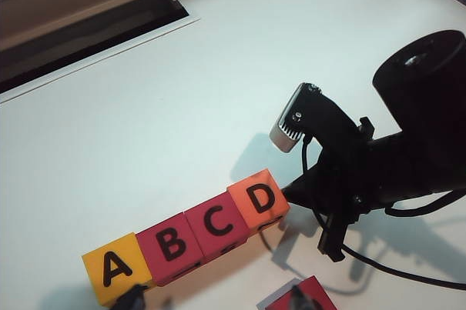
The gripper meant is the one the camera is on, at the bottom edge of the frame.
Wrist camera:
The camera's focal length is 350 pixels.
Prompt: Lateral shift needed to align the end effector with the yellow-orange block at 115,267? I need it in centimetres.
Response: left by 12 centimetres

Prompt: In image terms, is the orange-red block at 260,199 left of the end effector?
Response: no

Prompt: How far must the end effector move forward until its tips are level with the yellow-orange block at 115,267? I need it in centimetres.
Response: 17 centimetres

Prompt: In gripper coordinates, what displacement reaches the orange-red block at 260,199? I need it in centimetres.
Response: right by 2 centimetres, down by 14 centimetres and forward by 24 centimetres

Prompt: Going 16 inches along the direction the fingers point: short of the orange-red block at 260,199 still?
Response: no

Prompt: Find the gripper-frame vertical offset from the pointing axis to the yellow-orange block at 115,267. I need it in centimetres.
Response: down by 17 centimetres

